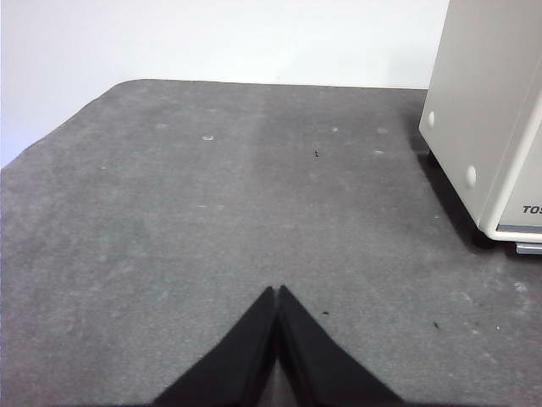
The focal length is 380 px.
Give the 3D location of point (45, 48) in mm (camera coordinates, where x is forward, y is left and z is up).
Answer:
(670, 403, 270)

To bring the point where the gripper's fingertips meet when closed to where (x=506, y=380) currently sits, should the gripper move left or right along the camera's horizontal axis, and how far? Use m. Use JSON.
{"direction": "right", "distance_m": 0.135}

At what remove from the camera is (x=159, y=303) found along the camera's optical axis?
272 mm

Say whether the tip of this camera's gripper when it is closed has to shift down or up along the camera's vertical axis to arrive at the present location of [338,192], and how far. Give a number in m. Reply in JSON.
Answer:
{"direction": "up", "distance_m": 0.042}

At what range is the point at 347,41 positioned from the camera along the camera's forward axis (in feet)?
2.159

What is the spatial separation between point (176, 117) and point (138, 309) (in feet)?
1.185

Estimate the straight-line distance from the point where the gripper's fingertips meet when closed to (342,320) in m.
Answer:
0.155

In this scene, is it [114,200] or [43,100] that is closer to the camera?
[114,200]

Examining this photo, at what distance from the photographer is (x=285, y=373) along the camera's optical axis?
0.232 meters

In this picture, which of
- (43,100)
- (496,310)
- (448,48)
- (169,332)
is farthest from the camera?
(43,100)

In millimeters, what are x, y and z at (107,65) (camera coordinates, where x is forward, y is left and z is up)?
(685, 300, 245)

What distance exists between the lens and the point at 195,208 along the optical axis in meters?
0.370

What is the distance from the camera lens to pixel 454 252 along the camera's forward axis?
0.325m

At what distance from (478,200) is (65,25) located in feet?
2.251

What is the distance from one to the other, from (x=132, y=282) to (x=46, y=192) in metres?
0.174

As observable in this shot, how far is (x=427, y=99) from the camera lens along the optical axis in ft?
1.432

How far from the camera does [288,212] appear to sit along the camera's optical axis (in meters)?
0.368

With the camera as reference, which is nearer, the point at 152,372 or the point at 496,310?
the point at 152,372

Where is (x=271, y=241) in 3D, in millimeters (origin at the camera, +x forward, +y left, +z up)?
(332, 5, -32)

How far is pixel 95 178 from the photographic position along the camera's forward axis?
0.412 metres

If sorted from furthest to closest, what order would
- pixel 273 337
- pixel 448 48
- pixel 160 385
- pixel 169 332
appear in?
pixel 448 48 > pixel 169 332 > pixel 160 385 > pixel 273 337

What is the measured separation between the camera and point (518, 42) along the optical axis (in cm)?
25.8

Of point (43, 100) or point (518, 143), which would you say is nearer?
point (518, 143)

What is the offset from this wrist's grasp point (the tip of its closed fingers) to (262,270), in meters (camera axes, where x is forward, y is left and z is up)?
(0.178, 0.013, -0.022)

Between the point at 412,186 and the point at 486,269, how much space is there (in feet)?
0.427

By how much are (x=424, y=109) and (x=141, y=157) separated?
1.098ft

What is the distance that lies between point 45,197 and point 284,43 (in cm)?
45.7
